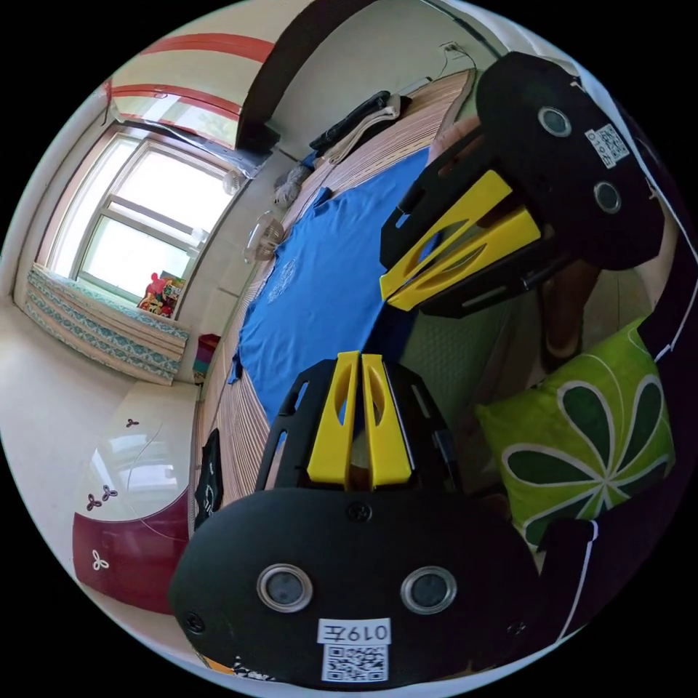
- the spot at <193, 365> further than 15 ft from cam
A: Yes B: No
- B: No
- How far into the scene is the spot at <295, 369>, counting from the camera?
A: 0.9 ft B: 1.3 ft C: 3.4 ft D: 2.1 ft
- B: 1.3 ft
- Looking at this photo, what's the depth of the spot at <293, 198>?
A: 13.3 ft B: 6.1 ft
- B: 6.1 ft
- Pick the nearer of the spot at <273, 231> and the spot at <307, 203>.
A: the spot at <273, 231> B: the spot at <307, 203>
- B: the spot at <307, 203>
